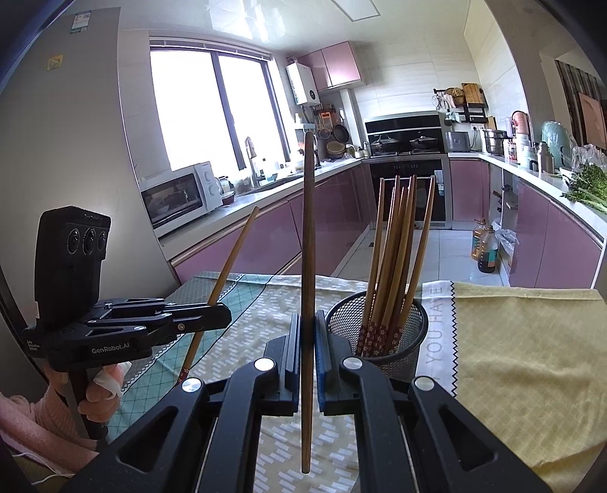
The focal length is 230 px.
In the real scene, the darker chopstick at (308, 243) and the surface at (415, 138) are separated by two hundred fifty-eight centimetres, point to point.
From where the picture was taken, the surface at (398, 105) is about two hundred nine centimetres away.
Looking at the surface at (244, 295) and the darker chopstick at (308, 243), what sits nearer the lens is the darker chopstick at (308, 243).
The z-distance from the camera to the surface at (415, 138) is two hundred one centimetres.
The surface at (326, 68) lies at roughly two hundred centimetres from the camera.
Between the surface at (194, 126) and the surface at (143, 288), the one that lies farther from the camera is the surface at (194, 126).
